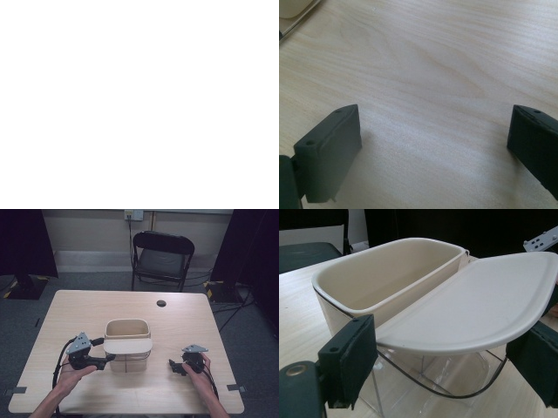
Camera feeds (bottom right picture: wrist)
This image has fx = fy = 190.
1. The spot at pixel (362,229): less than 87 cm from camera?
No.
